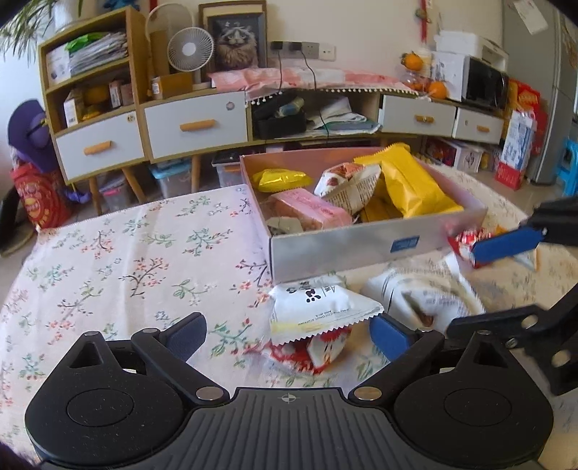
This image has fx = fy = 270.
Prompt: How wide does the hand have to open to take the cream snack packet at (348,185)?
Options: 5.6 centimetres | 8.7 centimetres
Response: 5.6 centimetres

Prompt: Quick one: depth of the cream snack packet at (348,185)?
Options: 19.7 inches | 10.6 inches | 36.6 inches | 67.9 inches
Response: 10.6 inches

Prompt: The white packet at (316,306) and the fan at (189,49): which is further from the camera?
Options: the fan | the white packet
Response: the fan

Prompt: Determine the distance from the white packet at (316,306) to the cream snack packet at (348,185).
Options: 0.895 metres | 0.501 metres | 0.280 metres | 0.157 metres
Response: 0.157 metres

